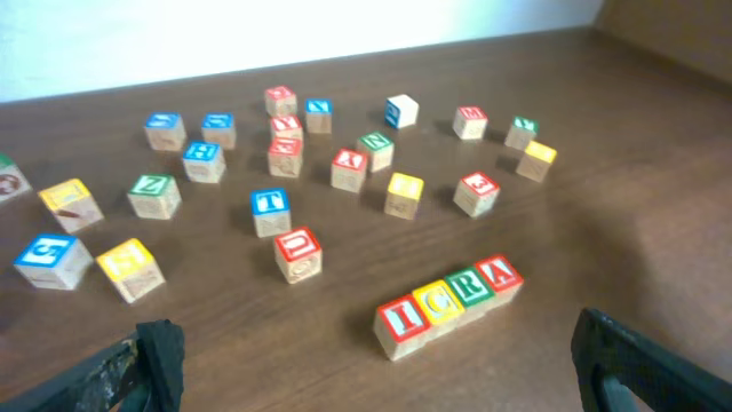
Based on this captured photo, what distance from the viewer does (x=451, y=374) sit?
27.0 centimetres

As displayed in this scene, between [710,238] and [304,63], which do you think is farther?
[304,63]

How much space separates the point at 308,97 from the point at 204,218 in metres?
0.255

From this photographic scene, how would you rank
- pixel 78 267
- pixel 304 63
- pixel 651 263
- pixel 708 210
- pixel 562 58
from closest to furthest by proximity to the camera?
1. pixel 78 267
2. pixel 651 263
3. pixel 708 210
4. pixel 304 63
5. pixel 562 58

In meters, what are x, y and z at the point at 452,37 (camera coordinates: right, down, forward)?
(0.171, -0.336, 0.734)

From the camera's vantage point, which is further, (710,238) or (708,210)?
(708,210)

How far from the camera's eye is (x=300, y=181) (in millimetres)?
405

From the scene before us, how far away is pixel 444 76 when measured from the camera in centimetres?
62.8

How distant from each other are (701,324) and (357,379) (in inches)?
11.98

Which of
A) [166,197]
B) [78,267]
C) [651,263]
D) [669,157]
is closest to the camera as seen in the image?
[78,267]

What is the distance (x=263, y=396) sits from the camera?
24.8cm

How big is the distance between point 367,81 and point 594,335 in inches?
21.87

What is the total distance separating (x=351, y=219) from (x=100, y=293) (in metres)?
0.219

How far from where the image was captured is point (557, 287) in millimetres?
334

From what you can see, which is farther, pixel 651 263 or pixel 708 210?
pixel 708 210

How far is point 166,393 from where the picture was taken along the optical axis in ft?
0.275

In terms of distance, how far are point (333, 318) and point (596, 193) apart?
13.59 inches

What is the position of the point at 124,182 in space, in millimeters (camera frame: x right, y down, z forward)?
(-250, -25, 381)

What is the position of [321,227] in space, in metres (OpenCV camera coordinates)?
(-0.043, 0.020, 0.361)

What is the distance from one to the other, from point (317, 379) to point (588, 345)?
0.217 metres

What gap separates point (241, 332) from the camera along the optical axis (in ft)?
0.914

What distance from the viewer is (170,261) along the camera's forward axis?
1.041 ft

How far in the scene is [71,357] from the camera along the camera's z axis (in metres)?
0.254
